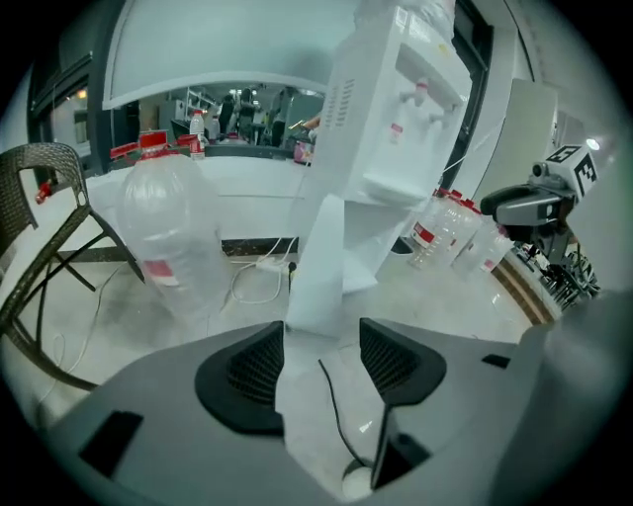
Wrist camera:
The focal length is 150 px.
When pixel 439,293 and pixel 260,180 are compared by distance to the camera, the closer is pixel 260,180.
Of pixel 403,301 and pixel 442,250, the more remote from the camera is pixel 442,250.
Going straight from pixel 439,253 to pixel 260,180 covers 41.8 in.
